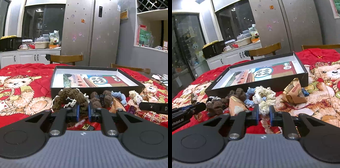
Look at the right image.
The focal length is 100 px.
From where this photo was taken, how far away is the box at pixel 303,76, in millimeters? Close to 221 mm.
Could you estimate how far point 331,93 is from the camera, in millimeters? Roughly 178 mm from the viewpoint.
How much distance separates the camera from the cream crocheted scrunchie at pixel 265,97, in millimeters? Looks like 168 mm.
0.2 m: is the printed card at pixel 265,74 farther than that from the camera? yes
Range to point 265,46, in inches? The depth is 54.0 in.
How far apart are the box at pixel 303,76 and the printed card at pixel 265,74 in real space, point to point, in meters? ~0.168 m
